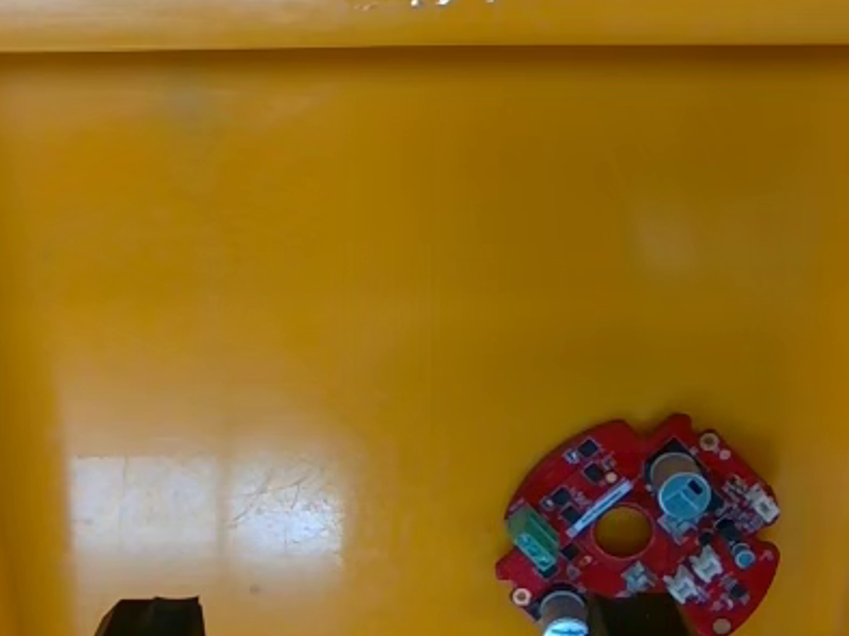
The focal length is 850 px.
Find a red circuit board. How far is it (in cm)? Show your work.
Pixel: (701, 514)
Endpoints: (511, 500), (773, 543)
Size in the image = √((773 − 511)² + (543 − 500)²) = 266 px
Real size ≈ 8.8 cm
Distance = focal length × real size / size in the image = 850 × 8.8 / 266 = 28.1 cm
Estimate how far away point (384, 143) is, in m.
0.246
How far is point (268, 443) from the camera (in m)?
0.277
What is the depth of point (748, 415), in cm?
27.9
